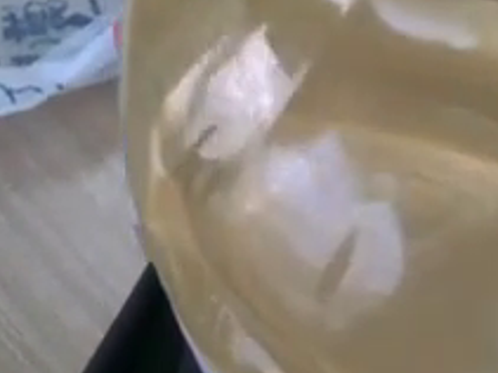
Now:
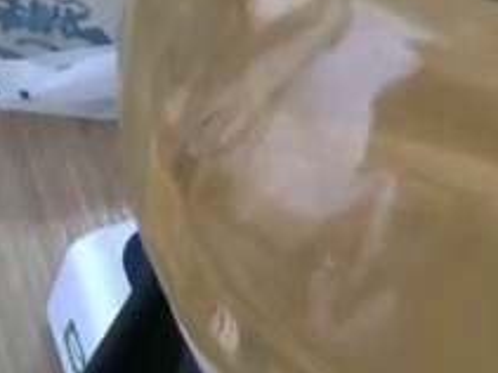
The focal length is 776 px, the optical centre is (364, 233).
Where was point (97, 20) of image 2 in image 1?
[74, 7]
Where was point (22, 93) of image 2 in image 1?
[57, 86]
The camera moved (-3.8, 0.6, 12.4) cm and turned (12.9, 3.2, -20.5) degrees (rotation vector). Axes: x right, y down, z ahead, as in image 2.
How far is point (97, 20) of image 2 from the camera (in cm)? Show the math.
Match in image 1: (74, 7)
Lens distortion: small
With the camera's turn undone = (74, 7) rotated by (-12.9, -3.2, 20.5) degrees = (106, 91)
Shift in y = 91 - 20 = 71 px
Pixels from centre = 91 - 233 = -142 px
Depth = (focal length * move down - pixels from centre * move ahead) / shift = (776 * 0.6 - (-142) * 12.4) / 71 = (465.6 - (-1760.8)) / 71 = 2226.4 / 71 = 31.4 cm
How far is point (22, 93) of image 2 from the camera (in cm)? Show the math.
Match in image 1: (57, 86)
Lens distortion: small
With the camera's turn undone = (57, 86) rotated by (-12.9, -3.2, 20.5) degrees = (57, 153)
Shift in y = 153 - 93 = 60 px
Pixels from centre = 153 - 233 = -80 px
Depth = (focal length * move down - pixels from centre * move ahead) / shift = (776 * 0.6 - (-80) * 12.4) / 60 = (465.6 - (-992)) / 60 = 1457.6 / 60 = 24.3 cm
